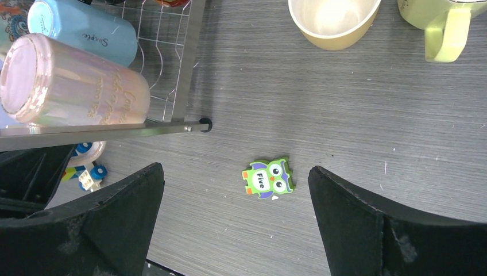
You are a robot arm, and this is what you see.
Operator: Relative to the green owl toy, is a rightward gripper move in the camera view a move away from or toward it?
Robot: Toward
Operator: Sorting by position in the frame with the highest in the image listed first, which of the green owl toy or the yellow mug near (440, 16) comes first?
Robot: The yellow mug
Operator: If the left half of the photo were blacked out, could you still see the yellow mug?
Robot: Yes
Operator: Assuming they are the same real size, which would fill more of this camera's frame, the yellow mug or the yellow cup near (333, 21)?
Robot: The yellow mug
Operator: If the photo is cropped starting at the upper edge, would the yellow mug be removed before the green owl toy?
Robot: Yes
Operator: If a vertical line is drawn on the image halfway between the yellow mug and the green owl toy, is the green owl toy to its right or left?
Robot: Left
